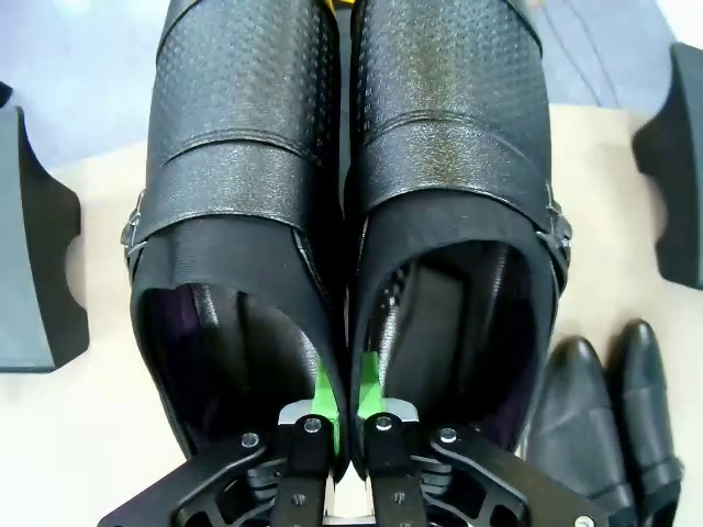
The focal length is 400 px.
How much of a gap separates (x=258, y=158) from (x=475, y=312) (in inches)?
3.69

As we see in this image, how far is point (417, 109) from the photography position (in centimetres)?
11.9

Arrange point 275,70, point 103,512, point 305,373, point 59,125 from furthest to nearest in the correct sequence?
point 59,125
point 103,512
point 305,373
point 275,70

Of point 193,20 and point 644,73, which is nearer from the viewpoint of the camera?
point 193,20

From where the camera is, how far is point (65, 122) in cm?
107.6

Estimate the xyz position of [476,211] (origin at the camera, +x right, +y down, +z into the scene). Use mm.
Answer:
(35, -16, 106)

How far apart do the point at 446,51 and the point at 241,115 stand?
73 mm

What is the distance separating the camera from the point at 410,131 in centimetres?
11.7

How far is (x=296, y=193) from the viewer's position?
11.7 cm

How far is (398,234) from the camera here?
0.109 metres

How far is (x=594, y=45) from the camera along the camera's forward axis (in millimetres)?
1105

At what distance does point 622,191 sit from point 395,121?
36.7 cm

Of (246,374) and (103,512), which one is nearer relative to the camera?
(246,374)

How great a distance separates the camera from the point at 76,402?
1.095 feet

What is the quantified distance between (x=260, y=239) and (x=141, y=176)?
326mm

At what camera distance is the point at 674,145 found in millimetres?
291

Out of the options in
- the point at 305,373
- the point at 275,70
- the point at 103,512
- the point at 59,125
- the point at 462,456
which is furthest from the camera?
the point at 59,125

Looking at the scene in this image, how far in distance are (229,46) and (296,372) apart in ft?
0.408

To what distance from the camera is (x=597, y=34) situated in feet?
3.654

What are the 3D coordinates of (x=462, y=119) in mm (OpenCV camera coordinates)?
(35, -47, 116)

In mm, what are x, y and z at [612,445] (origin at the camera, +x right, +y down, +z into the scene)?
(227, 152, 269)

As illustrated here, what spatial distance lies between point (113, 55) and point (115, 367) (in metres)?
1.312

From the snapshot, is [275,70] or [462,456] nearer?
[462,456]
